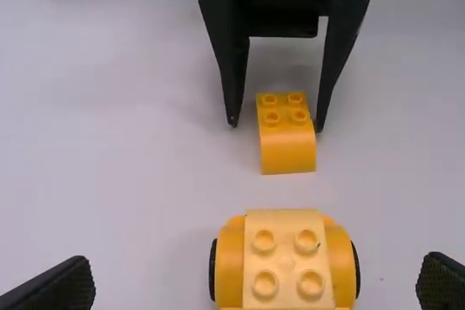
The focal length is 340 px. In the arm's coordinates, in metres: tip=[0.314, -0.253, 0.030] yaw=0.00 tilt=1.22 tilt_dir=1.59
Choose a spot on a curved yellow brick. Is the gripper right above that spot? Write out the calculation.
Curved yellow brick: pixel (340, 255)
Spot straight below the gripper: (262, 309)
Error right in the picture ≈ 0.031 m
Error up in the picture ≈ 0.021 m
Picture right, in the arm's axes = (cos(yaw), sin(yaw)) = (cos(0.00), sin(0.00)) = (1.000, 0.000)
Picture up, in the arm's axes = (-sin(yaw), cos(yaw)) = (0.000, 1.000)
Move = error right × picture right + error up × picture up = 0.031 × (1.000, 0.000) + 0.021 × (0.000, 1.000) = (0.031, 0.021) m
Target = tip + move = (0.314, -0.253) + (0.031, 0.021) = (0.345, -0.232) m
Distance to move = √(0.031² + 0.021²) = 0.037 m
Lined up (within 0.02 m)? 0.037 ≥ 0.02, so no
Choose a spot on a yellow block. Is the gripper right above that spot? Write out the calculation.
Yellow block: pixel (286, 133)
Spot straight below the gripper: (262, 309)
Error right in the picture ≈ 0.015 m
Error up in the picture ≈ 0.100 m
Picture right, in the arm's axes = (cos(yaw), sin(yaw)) = (cos(0.00), sin(0.00)) = (1.000, 0.000)
Picture up, in the arm's axes = (-sin(yaw), cos(yaw)) = (0.000, 1.000)
Move = error right × picture right + error up × picture up = 0.015 × (1.000, 0.000) + 0.100 × (0.000, 1.000) = (0.015, 0.100) m
Target = tip + move = (0.314, -0.253) + (0.015, 0.100) = (0.329, -0.153) m
Distance to move = √(0.015² + 0.100²) = 0.101 m
Lined up (within 0.02 m)? 0.101 ≥ 0.02, so no
